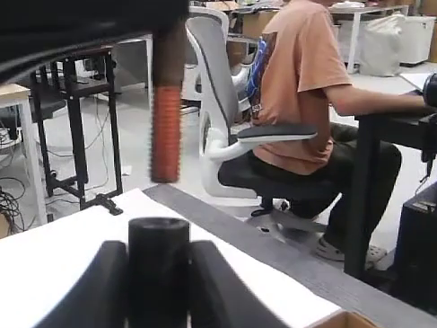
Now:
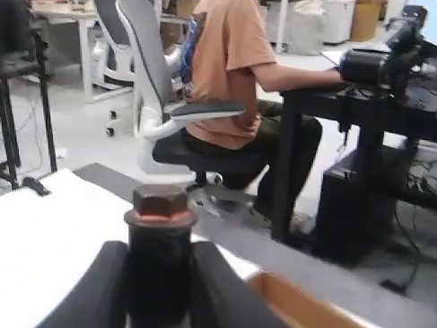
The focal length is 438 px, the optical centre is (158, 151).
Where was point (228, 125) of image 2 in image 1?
[298, 149]
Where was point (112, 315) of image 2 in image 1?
on the gripper
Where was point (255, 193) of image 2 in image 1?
[326, 223]
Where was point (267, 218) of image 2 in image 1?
[340, 251]
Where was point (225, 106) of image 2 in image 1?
[295, 129]
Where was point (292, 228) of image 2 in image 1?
[368, 264]
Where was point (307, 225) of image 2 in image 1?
[384, 261]
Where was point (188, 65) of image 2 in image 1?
[257, 85]
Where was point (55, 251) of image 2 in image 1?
hidden
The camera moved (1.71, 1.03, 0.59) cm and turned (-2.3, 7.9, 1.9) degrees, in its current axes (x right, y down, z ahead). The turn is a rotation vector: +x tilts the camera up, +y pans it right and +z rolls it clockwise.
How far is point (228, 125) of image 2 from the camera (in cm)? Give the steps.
Match in image 1: (298, 149)
Lens distortion: small
Corrected for the turn = (298, 149) rotated by (2.3, -7.9, -1.9) degrees = (234, 128)
Shift in x = 234 - 228 = 6 px, too small to triangulate
Estimated depth ≈ 153.5 cm
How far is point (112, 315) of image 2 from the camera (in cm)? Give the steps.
Match in image 1: it moves with the camera, so can't triangulate
Estimated depth ≈ 8.9 cm
